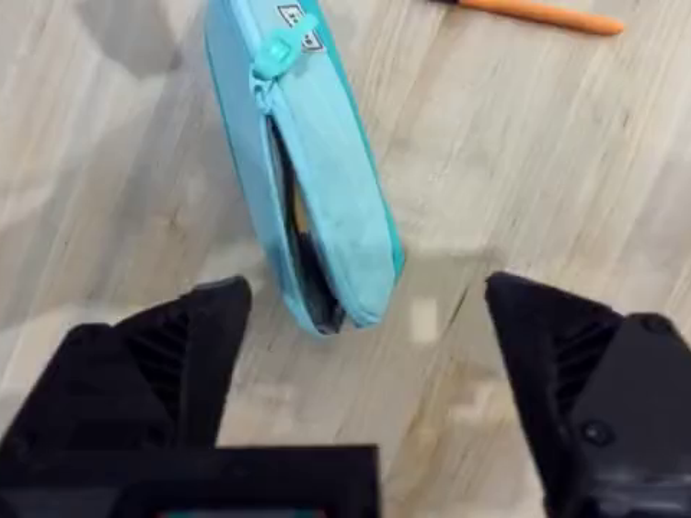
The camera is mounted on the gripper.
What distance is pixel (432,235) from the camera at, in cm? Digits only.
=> 37
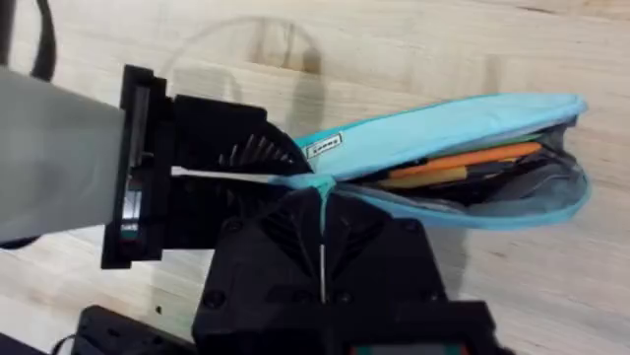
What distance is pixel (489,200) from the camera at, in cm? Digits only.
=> 27
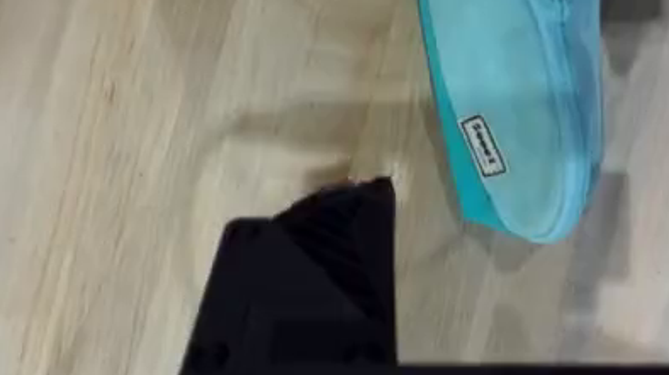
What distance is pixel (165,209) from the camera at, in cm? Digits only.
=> 37
